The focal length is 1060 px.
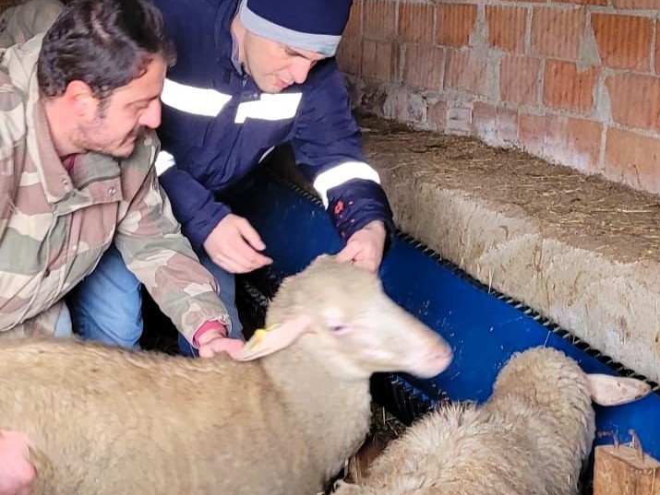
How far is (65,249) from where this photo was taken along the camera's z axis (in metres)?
2.91

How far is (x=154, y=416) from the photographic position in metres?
2.80

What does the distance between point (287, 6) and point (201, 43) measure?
1.68 ft

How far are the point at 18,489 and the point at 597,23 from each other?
9.36ft

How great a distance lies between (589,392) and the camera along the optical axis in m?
3.24

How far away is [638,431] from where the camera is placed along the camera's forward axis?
326 centimetres

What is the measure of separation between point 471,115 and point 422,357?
7.68 ft

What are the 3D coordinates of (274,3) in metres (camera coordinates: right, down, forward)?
(-0.17, -0.77, 3.32)

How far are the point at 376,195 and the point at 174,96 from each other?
2.65ft

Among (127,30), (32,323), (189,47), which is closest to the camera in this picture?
(127,30)

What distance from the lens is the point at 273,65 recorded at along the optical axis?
3450 millimetres

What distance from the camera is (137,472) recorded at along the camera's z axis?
9.06 ft

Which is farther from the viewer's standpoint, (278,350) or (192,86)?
(192,86)

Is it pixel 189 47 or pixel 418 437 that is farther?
pixel 189 47

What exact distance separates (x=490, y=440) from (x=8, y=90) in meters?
1.54

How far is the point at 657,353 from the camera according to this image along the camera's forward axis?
3340 millimetres

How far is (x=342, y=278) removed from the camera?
313cm

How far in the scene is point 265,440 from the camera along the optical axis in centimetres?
299

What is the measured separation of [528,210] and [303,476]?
1.44m

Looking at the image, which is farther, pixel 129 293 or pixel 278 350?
pixel 129 293

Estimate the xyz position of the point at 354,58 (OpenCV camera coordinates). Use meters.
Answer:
(0.14, -1.06, 5.98)

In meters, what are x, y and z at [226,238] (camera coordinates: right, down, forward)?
(-0.35, -0.03, 3.59)

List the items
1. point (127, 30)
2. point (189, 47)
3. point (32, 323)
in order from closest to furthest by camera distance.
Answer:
point (127, 30) < point (32, 323) < point (189, 47)
